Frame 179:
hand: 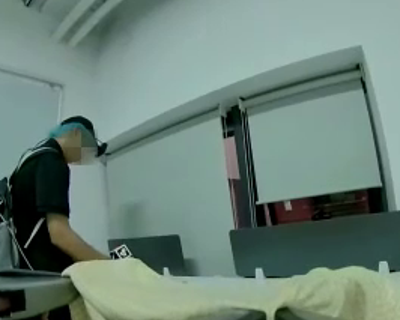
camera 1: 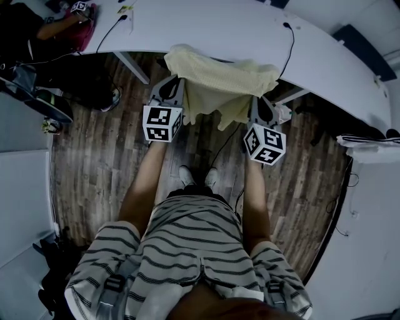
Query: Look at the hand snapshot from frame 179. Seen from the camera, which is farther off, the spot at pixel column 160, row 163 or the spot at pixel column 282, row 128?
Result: The spot at pixel column 160, row 163.
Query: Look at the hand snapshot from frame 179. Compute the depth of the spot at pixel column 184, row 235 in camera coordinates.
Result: About 1.49 metres.
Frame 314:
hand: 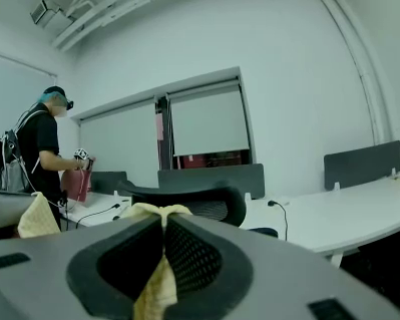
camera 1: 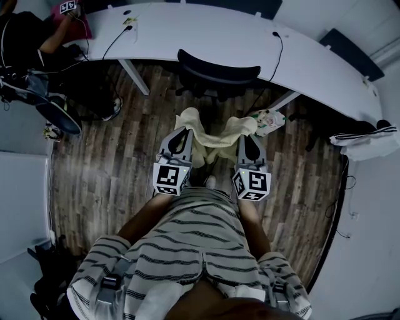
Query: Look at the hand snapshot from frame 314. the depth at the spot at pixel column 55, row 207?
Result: About 0.72 metres.
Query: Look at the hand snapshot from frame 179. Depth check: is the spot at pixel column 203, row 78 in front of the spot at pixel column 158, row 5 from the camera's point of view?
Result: Yes.
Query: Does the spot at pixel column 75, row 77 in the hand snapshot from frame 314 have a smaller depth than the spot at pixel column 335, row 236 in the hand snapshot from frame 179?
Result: No.
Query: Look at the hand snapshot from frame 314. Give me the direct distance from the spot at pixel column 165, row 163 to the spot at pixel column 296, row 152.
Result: About 1.11 metres.
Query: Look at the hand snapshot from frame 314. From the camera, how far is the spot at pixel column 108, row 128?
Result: About 1.55 metres.
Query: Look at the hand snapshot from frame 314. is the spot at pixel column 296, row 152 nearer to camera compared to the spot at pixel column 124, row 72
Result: Yes.
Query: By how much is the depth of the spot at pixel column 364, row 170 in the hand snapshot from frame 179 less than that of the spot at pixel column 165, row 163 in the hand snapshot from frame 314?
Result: 0.53 metres.
